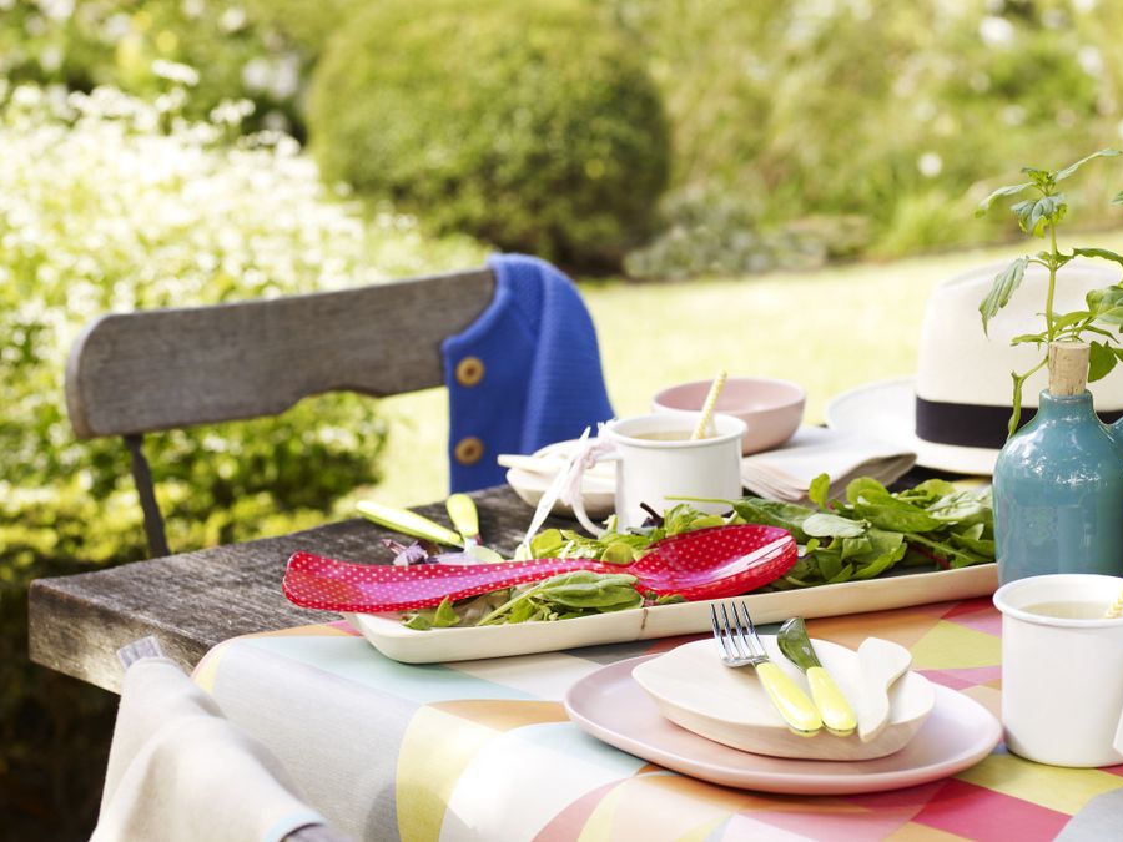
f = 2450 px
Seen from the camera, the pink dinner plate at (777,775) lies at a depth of 1282 millimetres.
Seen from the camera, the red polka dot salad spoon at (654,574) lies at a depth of 1558 millimetres.
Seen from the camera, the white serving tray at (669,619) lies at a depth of 1509 millimetres.
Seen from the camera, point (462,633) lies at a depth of 1455 millimetres.
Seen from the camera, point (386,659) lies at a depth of 1482 millimetres.
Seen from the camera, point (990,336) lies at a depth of 1859 millimetres.
